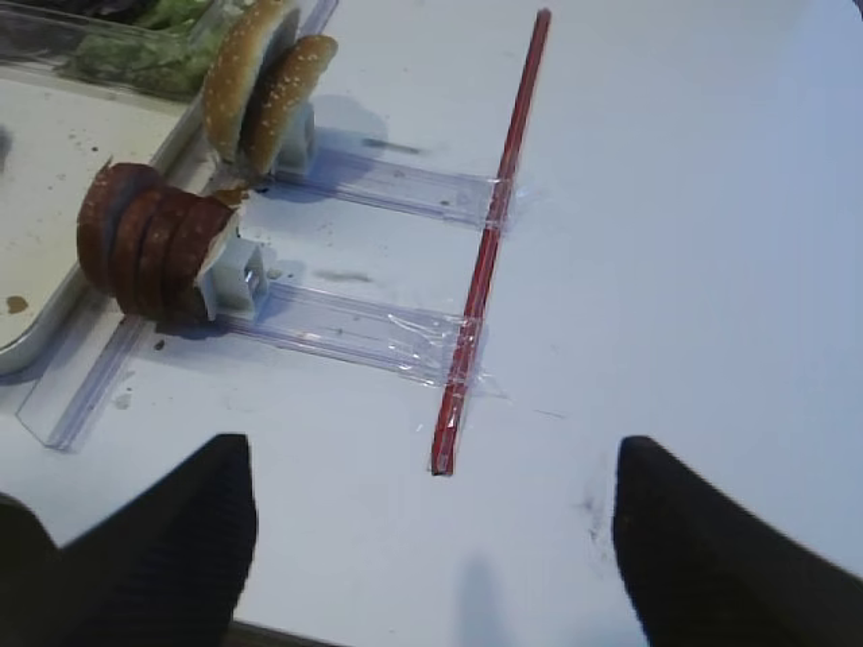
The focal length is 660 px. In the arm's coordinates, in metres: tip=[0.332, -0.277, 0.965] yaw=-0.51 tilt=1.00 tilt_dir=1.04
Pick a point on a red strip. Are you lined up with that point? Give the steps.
Red strip: at (488, 236)
Where the gripper would land if lowered vertically: (413, 640)
Gap right in the picture ≈ 0.041 m
Gap up in the picture ≈ 0.212 m
Picture right, in the arm's axes = (cos(yaw), sin(yaw)) = (cos(-0.51), sin(-0.51)) = (0.873, -0.488)
Picture up, in the arm's axes = (-sin(yaw), cos(yaw)) = (0.488, 0.873)
Move = gap right × picture right + gap up × picture up = 0.041 × (0.873, -0.488) + 0.212 × (0.488, 0.873) = (0.139, 0.165) m
New position = tip + move = (0.332, -0.277) + (0.139, 0.165) = (0.471, -0.112) m
Length of the move = √(0.139² + 0.165²) = 0.216 m
Lined up (within 0.02 m)? 0.216 ≥ 0.02, so no
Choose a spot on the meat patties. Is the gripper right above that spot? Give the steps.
Meat patties: at (150, 243)
Where the gripper would land if lowered vertically: (413, 640)
Gap right in the picture ≈ -0.119 m
Gap up in the picture ≈ 0.148 m
Picture right, in the arm's axes = (cos(yaw), sin(yaw)) = (cos(-0.51), sin(-0.51)) = (0.873, -0.488)
Picture up, in the arm's axes = (-sin(yaw), cos(yaw)) = (0.488, 0.873)
Move = gap right × picture right + gap up × picture up = -0.119 × (0.873, -0.488) + 0.148 × (0.488, 0.873) = (-0.032, 0.187) m
New position = tip + move = (0.332, -0.277) + (-0.032, 0.187) = (0.300, -0.090) m
Length of the move = √((-0.032)² + 0.187²) = 0.190 m
Lined up (within 0.02 m)? 0.190 ≥ 0.02, so no
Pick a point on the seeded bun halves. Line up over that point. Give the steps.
Seeded bun halves: at (263, 84)
Where the gripper would land if lowered vertically: (413, 640)
Gap right in the picture ≈ -0.081 m
Gap up in the picture ≈ 0.239 m
Picture right, in the arm's axes = (cos(yaw), sin(yaw)) = (cos(-0.51), sin(-0.51)) = (0.873, -0.488)
Picture up, in the arm's axes = (-sin(yaw), cos(yaw)) = (0.488, 0.873)
Move = gap right × picture right + gap up × picture up = -0.081 × (0.873, -0.488) + 0.239 × (0.488, 0.873) = (0.046, 0.248) m
New position = tip + move = (0.332, -0.277) + (0.046, 0.248) = (0.378, -0.029) m
Length of the move = √(0.046² + 0.248²) = 0.252 m
Already lined up (within 0.02 m)? 0.252 ≥ 0.02, so no
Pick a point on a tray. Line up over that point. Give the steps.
Tray: at (34, 339)
Where the gripper would land if lowered vertically: (413, 640)
Gap right in the picture ≈ -0.178 m
Gap up in the picture ≈ 0.122 m
Picture right, in the arm's axes = (cos(yaw), sin(yaw)) = (cos(-0.51), sin(-0.51)) = (0.873, -0.488)
Picture up, in the arm's axes = (-sin(yaw), cos(yaw)) = (0.488, 0.873)
Move = gap right × picture right + gap up × picture up = -0.178 × (0.873, -0.488) + 0.122 × (0.488, 0.873) = (-0.096, 0.193) m
New position = tip + move = (0.332, -0.277) + (-0.096, 0.193) = (0.236, -0.084) m
Length of the move = √((-0.096)² + 0.193²) = 0.216 m
Already lined up (within 0.02 m)? 0.216 ≥ 0.02, so no
